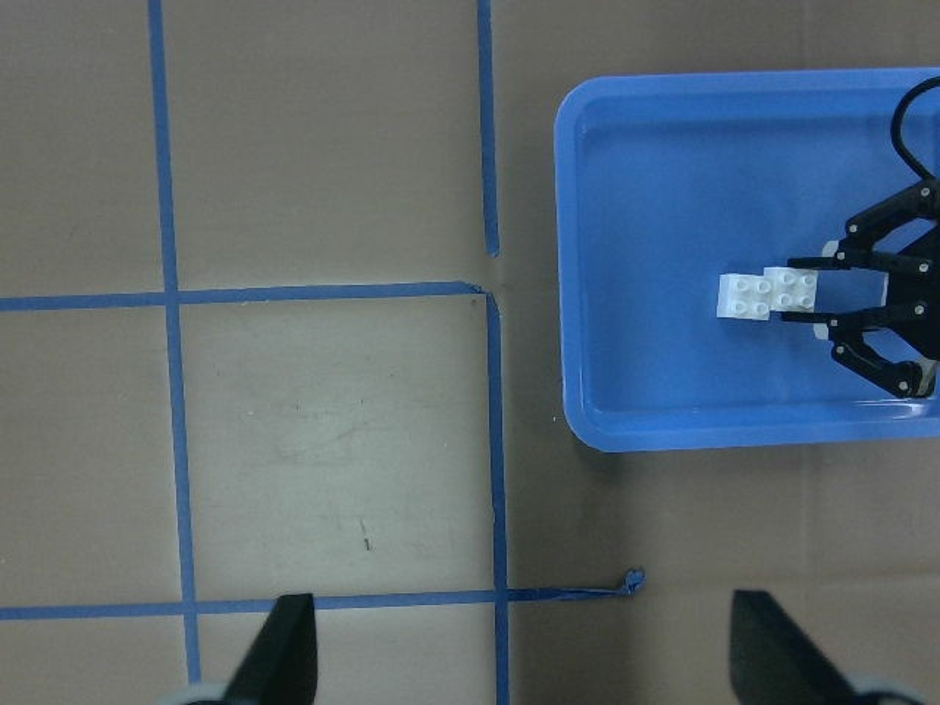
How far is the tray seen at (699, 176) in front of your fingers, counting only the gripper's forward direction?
368mm from the fingertips.
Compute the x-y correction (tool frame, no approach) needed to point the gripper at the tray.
Jog 157mm to the right and 153mm up.
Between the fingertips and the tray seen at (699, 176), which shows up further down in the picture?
The fingertips are further down in the picture.
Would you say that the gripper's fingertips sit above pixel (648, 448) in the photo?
No.
